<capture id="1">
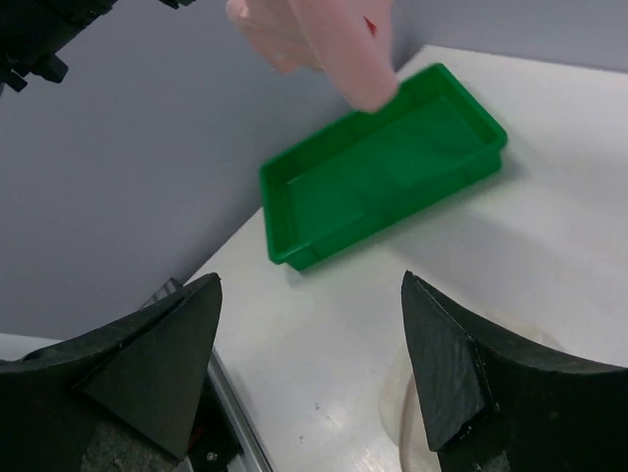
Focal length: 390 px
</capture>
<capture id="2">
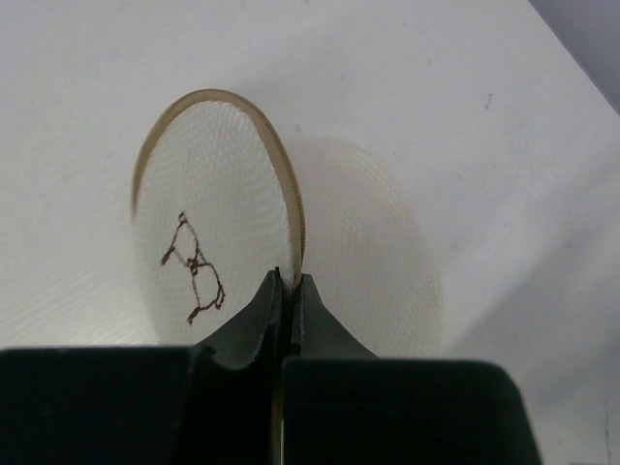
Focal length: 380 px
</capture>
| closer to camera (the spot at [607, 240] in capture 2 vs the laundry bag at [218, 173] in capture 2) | The laundry bag at [218, 173] in capture 2 |
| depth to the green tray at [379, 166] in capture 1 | 66.6 centimeters |
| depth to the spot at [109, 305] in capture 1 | 75.7 centimeters |
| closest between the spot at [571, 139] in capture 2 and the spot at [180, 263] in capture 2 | The spot at [180, 263] in capture 2 |
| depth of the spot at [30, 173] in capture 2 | 24.0 centimeters |
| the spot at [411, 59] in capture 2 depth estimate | 31.8 centimeters |
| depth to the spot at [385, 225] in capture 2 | 28.2 centimeters |
